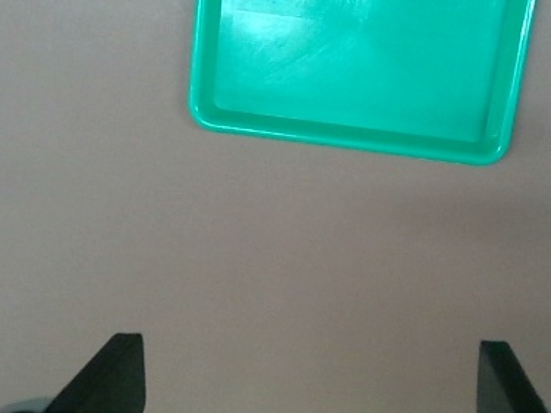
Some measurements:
distance between the spot at pixel (213, 57) and the spot at pixel (361, 116) (cm) ... 17
the spot at pixel (112, 350) z-depth (cm) ... 15
the spot at pixel (189, 131) distance to camera (cm) ... 63
the spot at pixel (213, 57) camera range (cm) ... 60
the spot at pixel (361, 116) distance from lens (cm) ... 60
